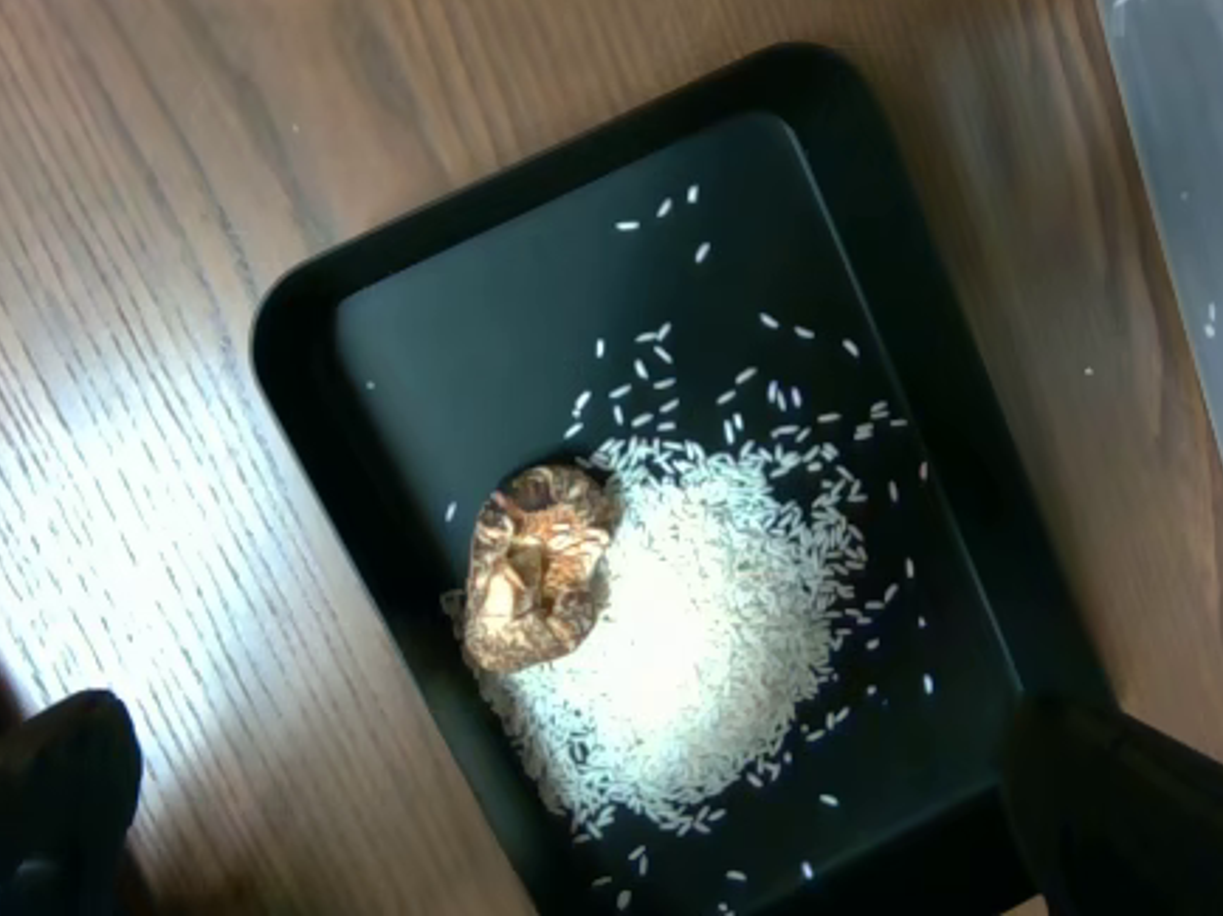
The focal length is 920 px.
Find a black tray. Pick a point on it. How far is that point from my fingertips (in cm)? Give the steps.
Where the fingertips would meet: at (560, 734), depth ≈ 9.5 cm
Black tray: at (429, 328), depth ≈ 28.4 cm
Forward = object depth - fingertip depth = 28.4 - 9.5 = 18.9 cm
Right of the fingertips ≈ -4.2 cm
Down from the fingertips ≈ -5.9 cm
Distance = √(forward² + right² + down²) = √(18.9² + (-4.2)² + (-5.9)²) = 20.2 cm
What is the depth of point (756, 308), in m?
0.294
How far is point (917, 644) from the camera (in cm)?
31.4
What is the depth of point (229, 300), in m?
0.280
